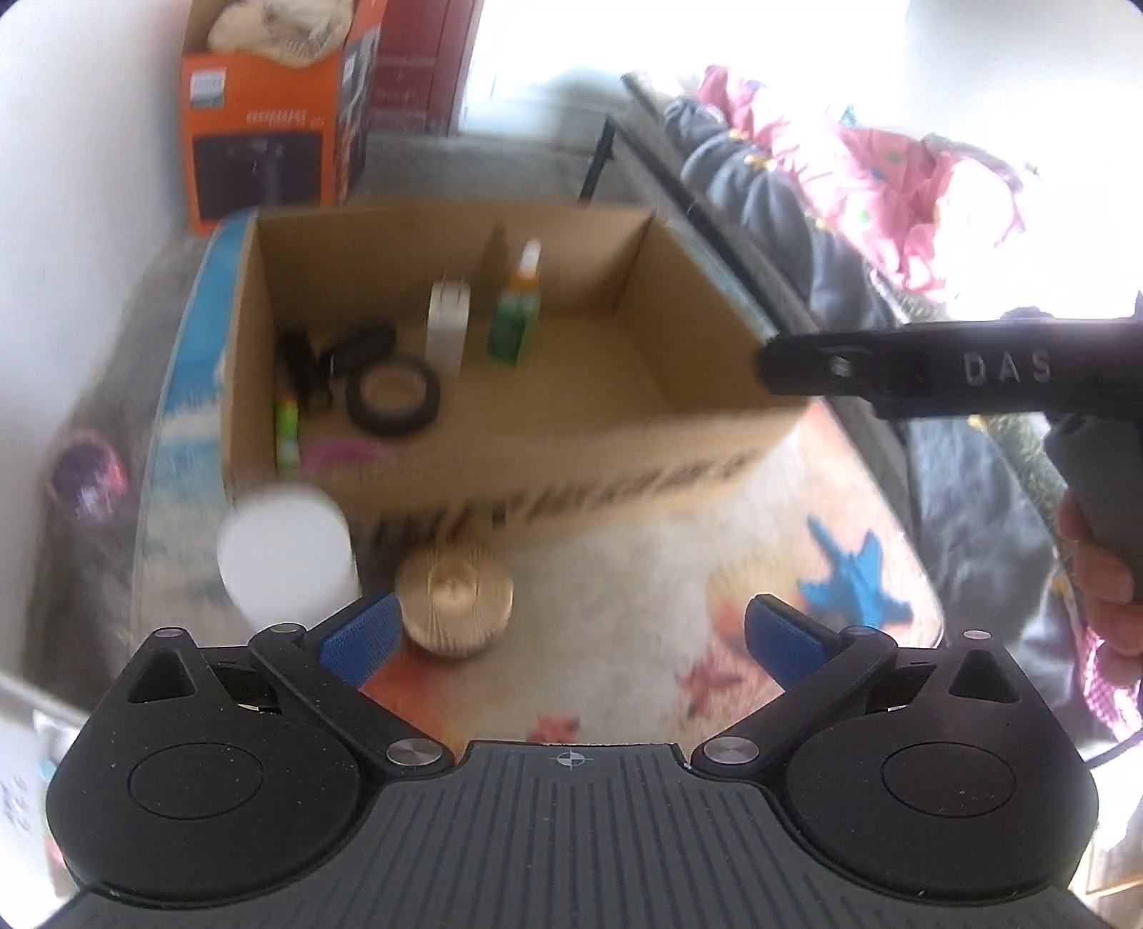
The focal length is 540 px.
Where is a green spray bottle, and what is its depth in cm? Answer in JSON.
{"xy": [515, 315], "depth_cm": 35.4}
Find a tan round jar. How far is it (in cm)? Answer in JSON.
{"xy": [456, 597], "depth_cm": 23.5}
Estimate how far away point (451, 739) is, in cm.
23.2
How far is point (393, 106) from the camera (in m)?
1.519
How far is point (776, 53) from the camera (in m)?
1.548
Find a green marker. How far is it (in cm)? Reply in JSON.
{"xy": [288, 429], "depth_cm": 29.3}
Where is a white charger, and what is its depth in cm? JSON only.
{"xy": [448, 326], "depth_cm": 33.8}
